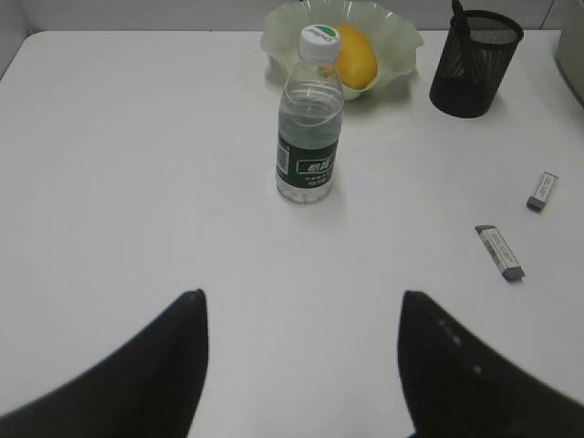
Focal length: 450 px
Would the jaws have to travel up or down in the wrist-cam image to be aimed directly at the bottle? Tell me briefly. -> Up, in the camera frame.
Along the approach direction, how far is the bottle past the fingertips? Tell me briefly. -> Approx. 283 millimetres.
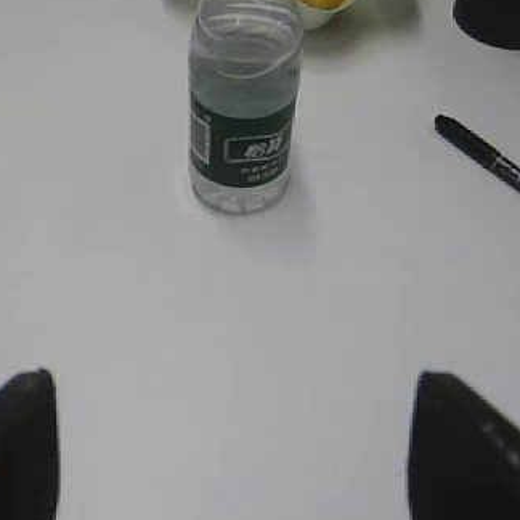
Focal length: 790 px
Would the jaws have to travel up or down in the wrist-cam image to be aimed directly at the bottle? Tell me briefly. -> Up, in the camera frame.
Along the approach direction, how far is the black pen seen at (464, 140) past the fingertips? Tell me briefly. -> Approx. 381 millimetres.
